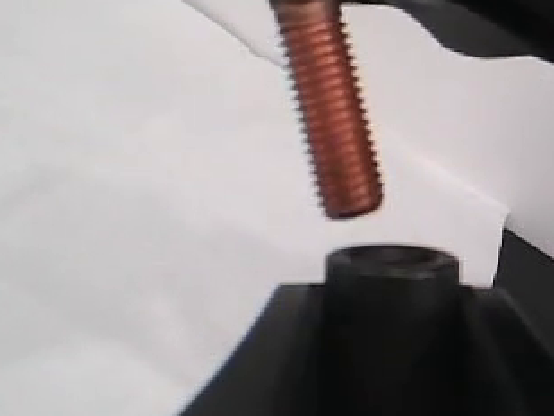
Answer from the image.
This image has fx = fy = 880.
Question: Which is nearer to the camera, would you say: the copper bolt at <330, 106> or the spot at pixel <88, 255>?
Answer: The closer one is the copper bolt at <330, 106>.

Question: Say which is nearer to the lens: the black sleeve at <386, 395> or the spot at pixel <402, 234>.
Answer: The black sleeve at <386, 395>, I think.

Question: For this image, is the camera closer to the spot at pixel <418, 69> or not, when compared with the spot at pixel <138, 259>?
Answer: no

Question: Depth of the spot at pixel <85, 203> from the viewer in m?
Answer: Close to 0.541 m.

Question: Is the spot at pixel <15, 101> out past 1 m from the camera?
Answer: no

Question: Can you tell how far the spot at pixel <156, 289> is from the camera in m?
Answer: 0.515 m.

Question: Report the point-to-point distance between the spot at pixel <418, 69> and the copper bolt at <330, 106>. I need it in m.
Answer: Around 0.605 m, point to point.

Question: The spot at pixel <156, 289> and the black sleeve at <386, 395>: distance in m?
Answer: Roughly 0.418 m.

